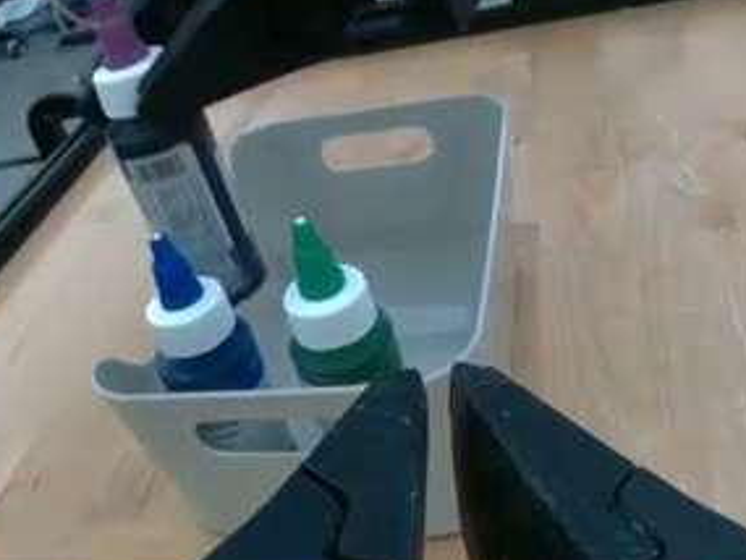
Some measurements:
the green-tipped bottle at <346, 349>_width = 3 cm
